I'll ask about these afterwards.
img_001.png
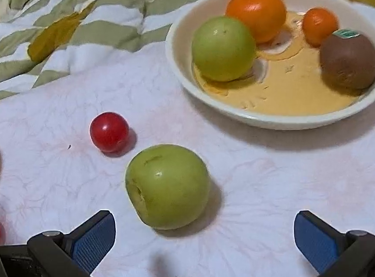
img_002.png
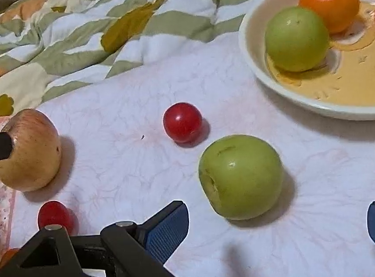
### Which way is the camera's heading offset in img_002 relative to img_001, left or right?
left

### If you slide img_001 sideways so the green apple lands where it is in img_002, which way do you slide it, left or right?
right

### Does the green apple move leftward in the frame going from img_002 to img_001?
yes

